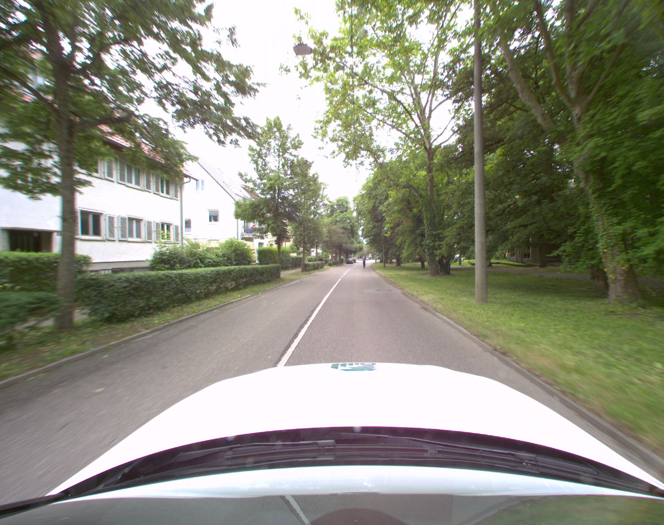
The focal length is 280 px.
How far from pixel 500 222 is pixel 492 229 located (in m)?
1.41

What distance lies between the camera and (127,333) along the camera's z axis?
593 cm

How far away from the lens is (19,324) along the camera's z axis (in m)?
4.41

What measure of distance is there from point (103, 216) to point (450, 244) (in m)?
16.4

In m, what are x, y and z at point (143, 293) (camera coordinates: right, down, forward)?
(-4.51, 0.72, 7.03)

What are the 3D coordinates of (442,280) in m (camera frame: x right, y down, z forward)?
(6.63, 1.06, 16.23)

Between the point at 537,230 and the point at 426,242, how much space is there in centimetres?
815

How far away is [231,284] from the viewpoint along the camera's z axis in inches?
480

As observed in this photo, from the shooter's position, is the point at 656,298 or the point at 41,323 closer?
the point at 41,323

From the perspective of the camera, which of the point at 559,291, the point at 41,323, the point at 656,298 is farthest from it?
the point at 559,291

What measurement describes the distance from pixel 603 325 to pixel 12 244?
17117 mm

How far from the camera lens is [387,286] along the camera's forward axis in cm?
1488

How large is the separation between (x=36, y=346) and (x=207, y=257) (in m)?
11.4

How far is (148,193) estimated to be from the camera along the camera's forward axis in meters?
16.4

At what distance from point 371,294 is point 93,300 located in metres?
8.61

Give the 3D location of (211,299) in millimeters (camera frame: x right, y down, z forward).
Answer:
(-4170, 1282, 10102)

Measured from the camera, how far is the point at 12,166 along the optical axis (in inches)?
246

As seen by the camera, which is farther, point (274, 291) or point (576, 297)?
point (274, 291)

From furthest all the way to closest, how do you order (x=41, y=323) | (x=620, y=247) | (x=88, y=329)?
(x=620, y=247) → (x=88, y=329) → (x=41, y=323)

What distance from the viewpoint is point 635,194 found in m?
6.96

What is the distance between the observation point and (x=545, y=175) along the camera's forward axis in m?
8.31

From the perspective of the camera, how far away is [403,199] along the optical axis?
67.4 ft

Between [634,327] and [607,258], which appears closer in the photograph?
[634,327]
